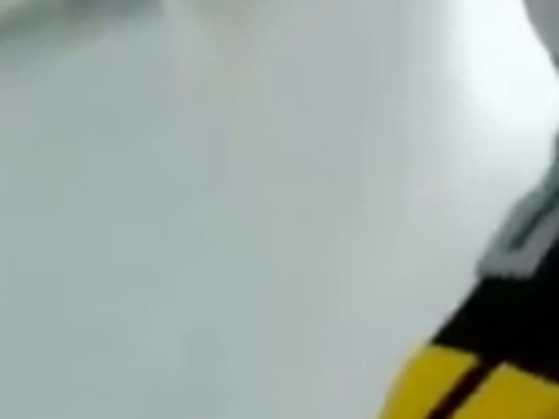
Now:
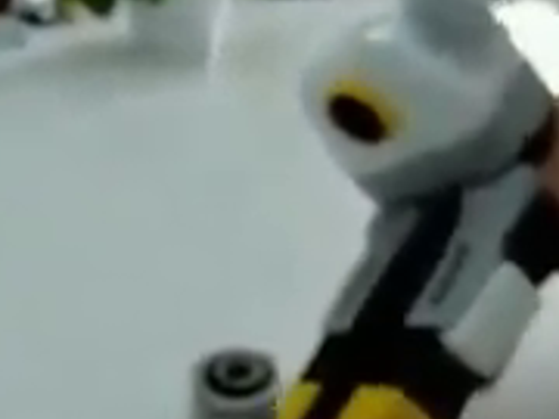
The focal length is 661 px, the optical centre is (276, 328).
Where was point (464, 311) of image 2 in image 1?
moved
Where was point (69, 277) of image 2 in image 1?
out of view
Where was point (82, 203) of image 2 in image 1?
out of view
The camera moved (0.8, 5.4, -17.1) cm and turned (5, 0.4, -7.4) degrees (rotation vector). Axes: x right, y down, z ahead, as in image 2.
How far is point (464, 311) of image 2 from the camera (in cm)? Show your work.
Match in image 1: it moved, so can't triangulate
Depth: about 19.0 cm
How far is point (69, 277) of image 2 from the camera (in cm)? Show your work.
Match in image 1: out of view, so can't triangulate
Depth: about 38.4 cm
